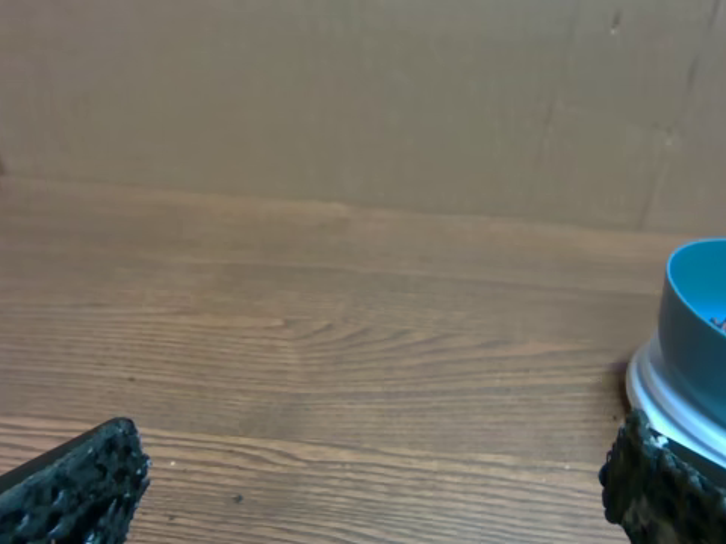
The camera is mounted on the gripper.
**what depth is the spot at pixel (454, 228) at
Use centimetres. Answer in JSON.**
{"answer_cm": 57.3}

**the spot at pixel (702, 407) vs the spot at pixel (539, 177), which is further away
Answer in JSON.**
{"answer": "spot at pixel (539, 177)"}

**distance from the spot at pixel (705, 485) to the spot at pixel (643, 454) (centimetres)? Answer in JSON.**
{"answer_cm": 1.6}

